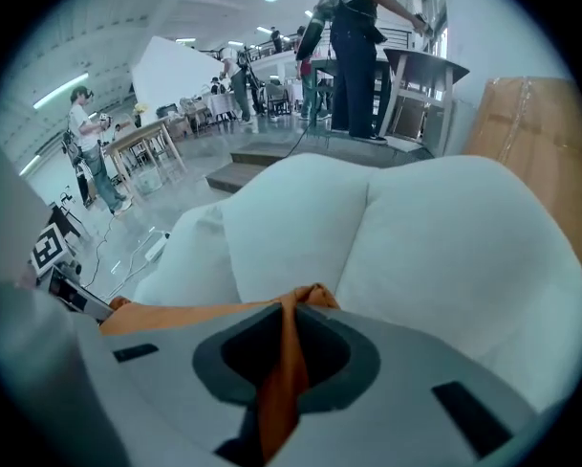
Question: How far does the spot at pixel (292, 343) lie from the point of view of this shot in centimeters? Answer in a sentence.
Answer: The z-distance from the camera to the spot at pixel (292, 343) is 9.0 cm.

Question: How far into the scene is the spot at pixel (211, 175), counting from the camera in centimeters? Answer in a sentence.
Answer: The spot at pixel (211, 175) is at a depth of 112.3 cm.

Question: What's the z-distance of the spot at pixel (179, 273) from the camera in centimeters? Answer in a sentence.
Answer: Seen from the camera, the spot at pixel (179, 273) lies at a depth of 23.1 cm.

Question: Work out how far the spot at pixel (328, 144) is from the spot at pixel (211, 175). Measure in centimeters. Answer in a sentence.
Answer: Between the spot at pixel (328, 144) and the spot at pixel (211, 175), the distance is 103.2 cm.

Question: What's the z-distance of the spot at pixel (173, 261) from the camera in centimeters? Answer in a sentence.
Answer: The spot at pixel (173, 261) lies at roughly 23.8 cm from the camera.

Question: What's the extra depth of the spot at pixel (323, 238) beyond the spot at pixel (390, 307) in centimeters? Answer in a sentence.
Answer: The spot at pixel (323, 238) is more remote from the camera than the spot at pixel (390, 307) by 5.4 cm.

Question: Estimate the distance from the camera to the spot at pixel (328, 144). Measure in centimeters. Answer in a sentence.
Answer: The depth of the spot at pixel (328, 144) is 106.9 cm.

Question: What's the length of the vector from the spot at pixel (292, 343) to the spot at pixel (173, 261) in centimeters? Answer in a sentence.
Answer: The spot at pixel (292, 343) and the spot at pixel (173, 261) are 28.1 cm apart.

